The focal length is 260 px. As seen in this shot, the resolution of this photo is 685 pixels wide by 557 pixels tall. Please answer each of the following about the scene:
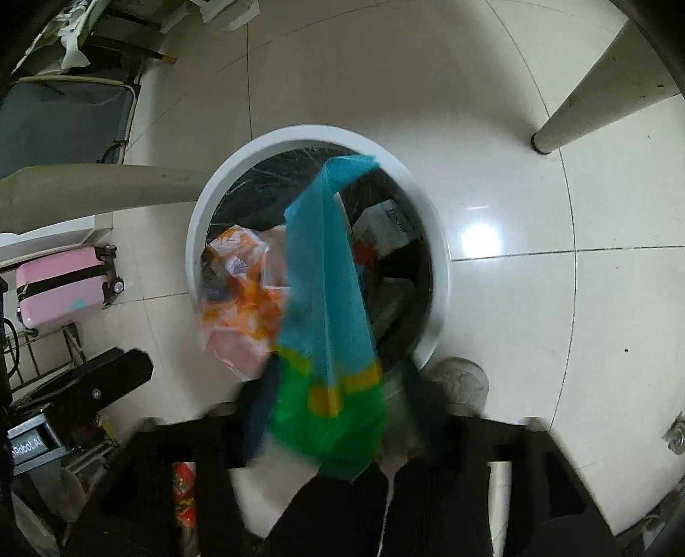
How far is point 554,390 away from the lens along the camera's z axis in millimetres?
225

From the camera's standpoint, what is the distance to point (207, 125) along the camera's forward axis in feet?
1.049

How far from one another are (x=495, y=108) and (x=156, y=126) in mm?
574

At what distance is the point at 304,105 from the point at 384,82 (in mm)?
102

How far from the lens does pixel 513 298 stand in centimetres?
22.9

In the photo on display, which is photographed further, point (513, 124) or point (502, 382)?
point (502, 382)

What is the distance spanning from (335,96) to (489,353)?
0.340m

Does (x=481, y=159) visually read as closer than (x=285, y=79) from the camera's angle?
Yes

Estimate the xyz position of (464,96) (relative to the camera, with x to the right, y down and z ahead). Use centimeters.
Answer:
(13.3, -20.7, 20.1)

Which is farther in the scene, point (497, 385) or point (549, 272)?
point (497, 385)

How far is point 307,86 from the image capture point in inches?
10.09

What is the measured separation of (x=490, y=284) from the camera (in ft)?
0.771

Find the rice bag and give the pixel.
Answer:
(326,300)

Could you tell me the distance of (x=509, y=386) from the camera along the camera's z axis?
0.248 metres

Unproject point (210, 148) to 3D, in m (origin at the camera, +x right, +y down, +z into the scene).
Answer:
(-0.196, -0.217, 0.326)

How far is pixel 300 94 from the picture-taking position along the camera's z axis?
0.860ft

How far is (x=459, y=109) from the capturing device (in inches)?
8.18
